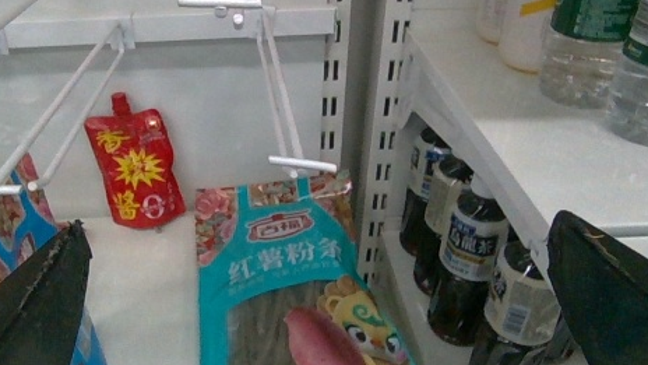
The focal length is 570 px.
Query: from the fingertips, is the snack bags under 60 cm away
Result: Yes.
